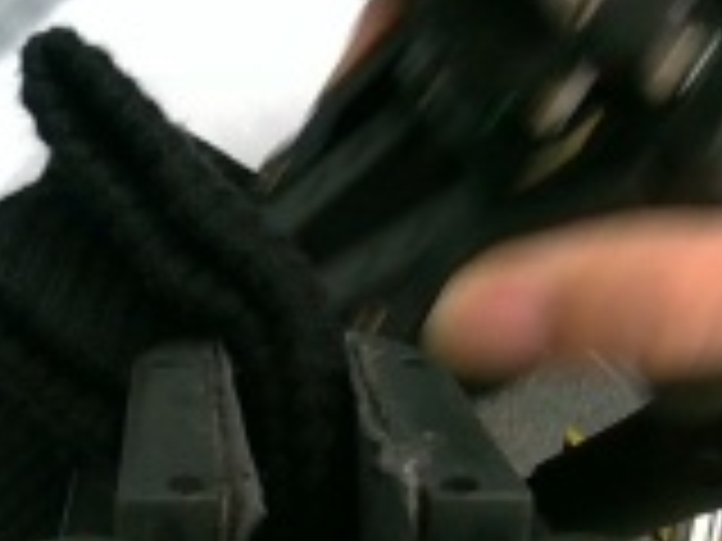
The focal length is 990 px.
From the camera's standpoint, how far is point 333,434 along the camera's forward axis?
9.8 centimetres

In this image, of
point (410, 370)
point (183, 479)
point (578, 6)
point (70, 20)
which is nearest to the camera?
point (183, 479)

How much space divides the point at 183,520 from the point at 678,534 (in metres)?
1.387

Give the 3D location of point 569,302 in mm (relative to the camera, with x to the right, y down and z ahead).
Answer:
(30, 5, 152)

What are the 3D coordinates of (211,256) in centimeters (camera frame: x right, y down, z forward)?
(-1.6, -0.1, 10.1)

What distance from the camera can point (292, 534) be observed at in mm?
97

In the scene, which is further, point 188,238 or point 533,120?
point 533,120

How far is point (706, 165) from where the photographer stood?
0.522ft

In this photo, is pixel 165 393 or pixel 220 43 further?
pixel 220 43

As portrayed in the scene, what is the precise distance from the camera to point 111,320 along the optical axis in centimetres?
10.2

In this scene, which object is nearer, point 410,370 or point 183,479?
point 183,479

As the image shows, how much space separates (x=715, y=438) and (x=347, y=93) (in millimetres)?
338

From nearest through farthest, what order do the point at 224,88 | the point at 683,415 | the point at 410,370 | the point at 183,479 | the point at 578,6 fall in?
the point at 183,479 → the point at 410,370 → the point at 578,6 → the point at 224,88 → the point at 683,415

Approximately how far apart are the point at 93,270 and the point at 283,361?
23mm

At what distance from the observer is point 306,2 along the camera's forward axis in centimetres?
33.0

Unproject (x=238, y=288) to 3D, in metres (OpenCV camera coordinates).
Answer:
(-0.013, 0.002, 0.102)

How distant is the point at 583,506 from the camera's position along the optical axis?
0.516 meters

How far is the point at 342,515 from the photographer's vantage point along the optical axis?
9.8cm

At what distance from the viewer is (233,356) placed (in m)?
0.101

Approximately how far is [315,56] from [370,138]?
152 mm

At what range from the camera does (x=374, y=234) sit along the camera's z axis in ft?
0.578

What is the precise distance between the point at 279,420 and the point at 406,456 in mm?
21
